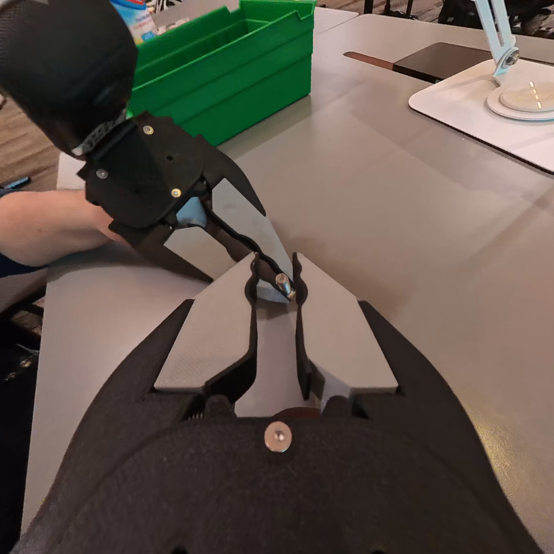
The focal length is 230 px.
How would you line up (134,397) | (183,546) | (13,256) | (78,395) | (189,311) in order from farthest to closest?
1. (13,256)
2. (78,395)
3. (189,311)
4. (134,397)
5. (183,546)

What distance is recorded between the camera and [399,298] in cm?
18.5

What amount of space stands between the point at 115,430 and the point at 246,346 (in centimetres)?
3.7

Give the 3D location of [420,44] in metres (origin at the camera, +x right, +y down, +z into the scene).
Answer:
(0.254, -0.410, 0.411)

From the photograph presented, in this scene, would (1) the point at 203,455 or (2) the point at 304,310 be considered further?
(2) the point at 304,310

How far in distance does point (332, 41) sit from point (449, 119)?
0.393 m

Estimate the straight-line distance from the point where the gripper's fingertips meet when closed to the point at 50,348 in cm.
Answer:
24.6

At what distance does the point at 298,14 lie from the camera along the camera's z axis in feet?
0.990

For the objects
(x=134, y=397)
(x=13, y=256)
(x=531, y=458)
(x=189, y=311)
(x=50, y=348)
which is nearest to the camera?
(x=134, y=397)

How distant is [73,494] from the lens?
0.146 feet

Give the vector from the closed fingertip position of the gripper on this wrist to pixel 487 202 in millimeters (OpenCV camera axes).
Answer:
(195, -54, 62)

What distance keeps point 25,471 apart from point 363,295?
1.182 ft

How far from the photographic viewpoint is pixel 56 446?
0.177 meters

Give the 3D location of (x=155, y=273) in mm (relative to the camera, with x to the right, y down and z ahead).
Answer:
(-131, -4, 250)

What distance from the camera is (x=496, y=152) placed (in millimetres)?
245

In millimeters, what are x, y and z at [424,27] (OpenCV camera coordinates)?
(282, -478, 446)

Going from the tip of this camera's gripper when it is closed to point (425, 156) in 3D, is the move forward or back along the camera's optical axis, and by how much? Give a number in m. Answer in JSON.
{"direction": "forward", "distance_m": 0.110}

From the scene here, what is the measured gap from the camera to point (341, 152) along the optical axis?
0.975 ft

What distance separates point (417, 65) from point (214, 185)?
0.439 metres

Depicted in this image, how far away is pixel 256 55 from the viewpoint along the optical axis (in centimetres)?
30.8

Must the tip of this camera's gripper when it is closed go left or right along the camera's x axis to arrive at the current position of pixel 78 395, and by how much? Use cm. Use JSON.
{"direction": "left", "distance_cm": 16.6}

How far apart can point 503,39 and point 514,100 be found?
7.9 cm

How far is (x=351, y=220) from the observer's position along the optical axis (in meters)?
0.236

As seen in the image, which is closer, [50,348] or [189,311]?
[189,311]

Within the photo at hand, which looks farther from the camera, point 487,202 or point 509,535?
point 487,202

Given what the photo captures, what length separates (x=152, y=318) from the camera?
22.1cm

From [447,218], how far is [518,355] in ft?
0.402
